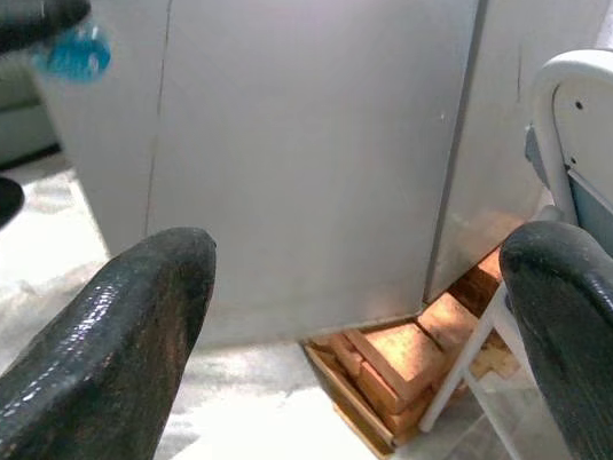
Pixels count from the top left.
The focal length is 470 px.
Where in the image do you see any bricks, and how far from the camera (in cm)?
(397, 367), 79.5 cm
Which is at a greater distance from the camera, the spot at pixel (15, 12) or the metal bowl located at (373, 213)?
I can't answer that: there isn't a metal bowl in the photo.
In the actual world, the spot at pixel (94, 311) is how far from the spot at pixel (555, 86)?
44.0 cm
